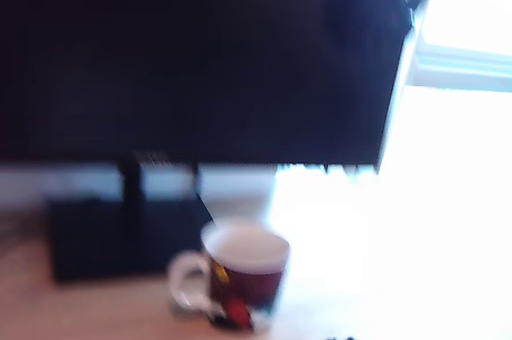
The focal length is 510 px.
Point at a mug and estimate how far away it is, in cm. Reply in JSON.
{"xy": [256, 266], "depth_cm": 43.0}
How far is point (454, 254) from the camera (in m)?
0.693
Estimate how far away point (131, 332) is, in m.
0.440
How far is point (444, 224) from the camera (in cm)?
77.9
